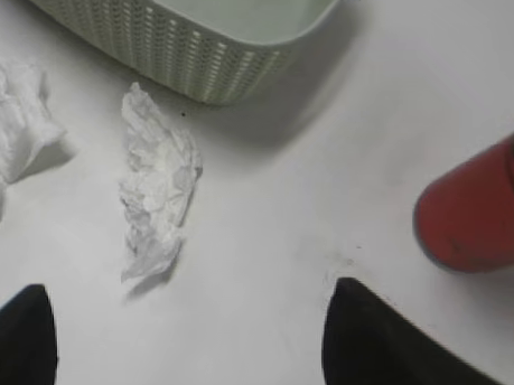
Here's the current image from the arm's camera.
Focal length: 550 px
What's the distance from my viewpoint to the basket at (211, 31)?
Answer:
214 millimeters
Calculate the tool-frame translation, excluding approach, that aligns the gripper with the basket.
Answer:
right: 9 millimeters / up: 49 millimeters
